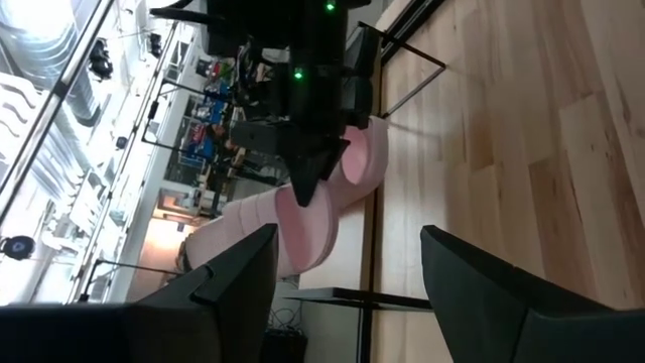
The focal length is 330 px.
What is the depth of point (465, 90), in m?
0.51
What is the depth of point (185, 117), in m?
4.23
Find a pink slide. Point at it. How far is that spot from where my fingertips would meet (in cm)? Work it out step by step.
Where the fingertips would meet: pixel (354, 241), depth ~ 11.0 cm
Pink slide: pixel (307, 225), depth ~ 34.0 cm
Ahead = object depth - fingertip depth = 34.0 - 11.0 = 23.0 cm
Right of the fingertips ~ -2.8 cm
Down from the fingertips ~ 2.4 cm
Distance = sqrt(ahead**2 + right**2 + down**2) = sqrt(23.0**2 + (-2.8)**2 + 2.4**2) = 23.3 cm
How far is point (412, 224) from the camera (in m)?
0.55
